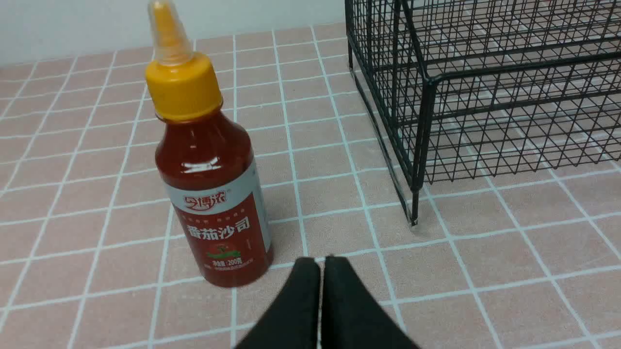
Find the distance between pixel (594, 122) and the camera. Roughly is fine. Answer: 34 cm
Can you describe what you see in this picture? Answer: A bottle of dark red sauce with a yellow-orange top stands on a tiled surface near a black wire mesh structure, with a dark gripper at the bottom edge.
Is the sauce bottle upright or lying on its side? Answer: The sauce bottle is upright.
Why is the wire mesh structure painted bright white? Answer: The wire mesh structure isn't white; it is black.
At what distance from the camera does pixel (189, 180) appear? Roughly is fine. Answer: 21 cm
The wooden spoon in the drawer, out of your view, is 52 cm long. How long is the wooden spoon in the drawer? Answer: The wooden spoon is 52 cm long.
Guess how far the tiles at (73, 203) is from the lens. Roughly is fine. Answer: 35 cm
